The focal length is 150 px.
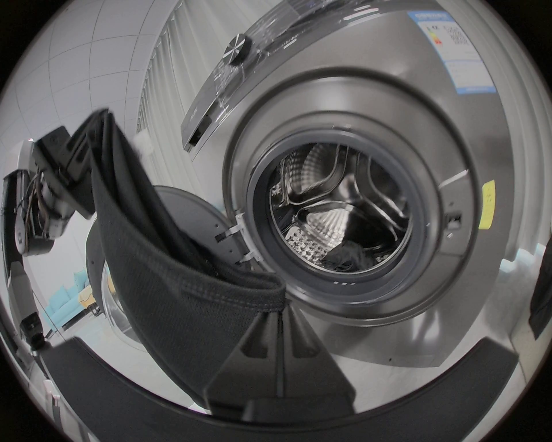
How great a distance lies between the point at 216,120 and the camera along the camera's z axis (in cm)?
25.1

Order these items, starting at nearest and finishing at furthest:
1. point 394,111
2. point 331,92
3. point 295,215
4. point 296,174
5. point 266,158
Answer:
point 394,111 < point 331,92 < point 266,158 < point 296,174 < point 295,215

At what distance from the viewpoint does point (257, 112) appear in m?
0.207

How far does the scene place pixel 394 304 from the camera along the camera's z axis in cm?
19.9

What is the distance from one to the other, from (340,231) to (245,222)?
37.8cm

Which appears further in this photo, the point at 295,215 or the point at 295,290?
the point at 295,215

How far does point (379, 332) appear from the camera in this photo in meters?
0.232

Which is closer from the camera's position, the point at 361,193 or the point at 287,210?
the point at 361,193

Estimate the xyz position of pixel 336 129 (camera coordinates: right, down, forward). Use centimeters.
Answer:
(7.3, -11.0, 15.6)

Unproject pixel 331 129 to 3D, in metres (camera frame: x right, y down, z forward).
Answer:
(0.068, -0.112, 0.159)

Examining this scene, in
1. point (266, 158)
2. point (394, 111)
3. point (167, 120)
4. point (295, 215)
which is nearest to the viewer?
point (394, 111)

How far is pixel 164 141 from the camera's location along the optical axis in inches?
52.89

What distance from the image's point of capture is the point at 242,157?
0.269 m

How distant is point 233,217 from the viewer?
367mm

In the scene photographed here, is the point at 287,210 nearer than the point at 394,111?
No

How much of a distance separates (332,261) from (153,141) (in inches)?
102.86

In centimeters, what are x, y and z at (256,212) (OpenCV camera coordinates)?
(-4.4, -1.8, 31.8)

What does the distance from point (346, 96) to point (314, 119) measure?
0.051 metres

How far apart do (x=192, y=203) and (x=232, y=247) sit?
135 millimetres

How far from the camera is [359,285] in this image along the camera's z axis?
0.885 ft

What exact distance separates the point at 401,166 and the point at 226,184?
321 millimetres

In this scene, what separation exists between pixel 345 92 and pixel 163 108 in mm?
1909

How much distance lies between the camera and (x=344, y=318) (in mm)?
278
